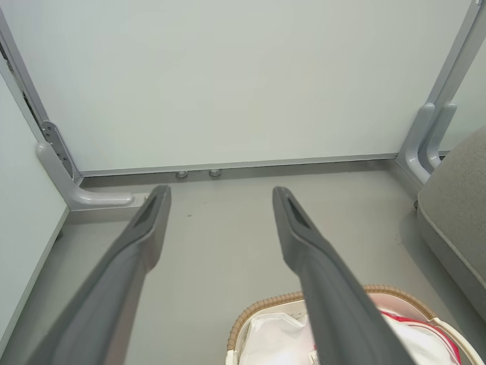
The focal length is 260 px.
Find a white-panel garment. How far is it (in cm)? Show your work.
Pixel: (183, 82)
Edge pixels: (35, 85), (432, 85)
Size in the image = 432 − 35 = 397 px
Real size ≈ 93.1 cm
Distance from the camera = focal length × real size ÷ size in the image = 260 × 93.1 ÷ 397 = 61.0 cm
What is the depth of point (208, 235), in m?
0.632
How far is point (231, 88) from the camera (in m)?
0.583
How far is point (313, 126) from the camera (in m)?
0.662
